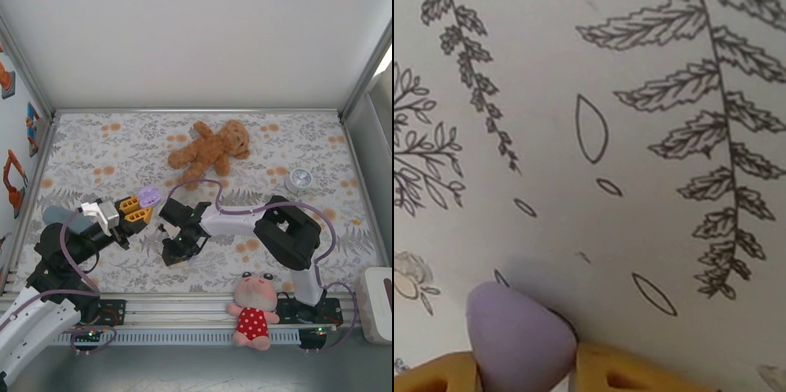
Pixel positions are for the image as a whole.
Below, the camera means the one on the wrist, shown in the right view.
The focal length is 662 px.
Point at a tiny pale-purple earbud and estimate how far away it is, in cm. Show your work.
Position in the image: (518, 342)
Opposite edges: (477, 363), (577, 342)
Span in the image = √((577 - 477)² + (363 - 342)²) = 102 px
Physical span ≈ 1.4 cm
Distance from the camera = focal length · physical span / span in the image = 662 · 1.4 / 102 = 9.1 cm
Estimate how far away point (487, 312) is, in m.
0.091
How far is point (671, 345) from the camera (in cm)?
8.3
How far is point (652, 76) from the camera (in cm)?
6.9
